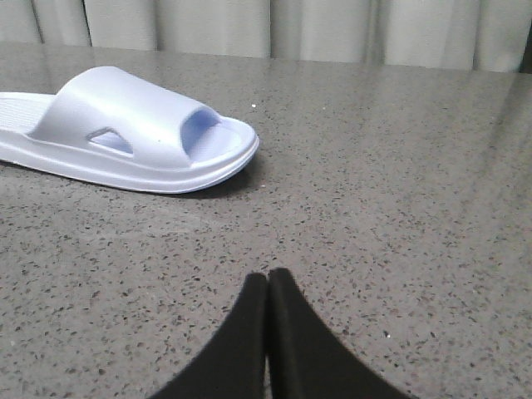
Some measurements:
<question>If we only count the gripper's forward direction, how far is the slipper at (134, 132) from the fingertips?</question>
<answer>158mm</answer>
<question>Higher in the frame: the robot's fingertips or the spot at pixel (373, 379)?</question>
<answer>the robot's fingertips</answer>
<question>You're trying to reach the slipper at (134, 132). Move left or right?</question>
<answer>left</answer>
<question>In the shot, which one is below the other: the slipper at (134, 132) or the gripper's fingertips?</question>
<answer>the gripper's fingertips</answer>
